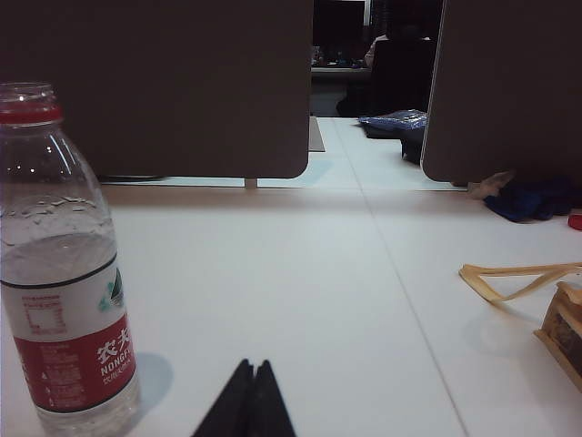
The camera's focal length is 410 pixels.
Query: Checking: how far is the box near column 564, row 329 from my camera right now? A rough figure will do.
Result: Around 36 centimeters.
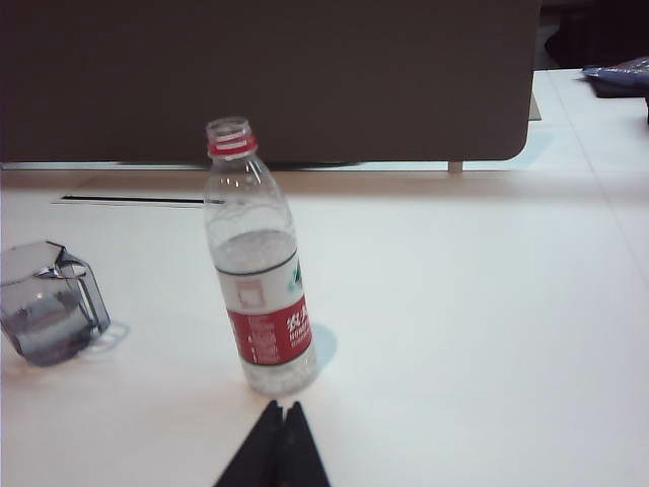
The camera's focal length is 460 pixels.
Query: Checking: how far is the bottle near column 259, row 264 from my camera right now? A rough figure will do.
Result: Around 32 centimeters.
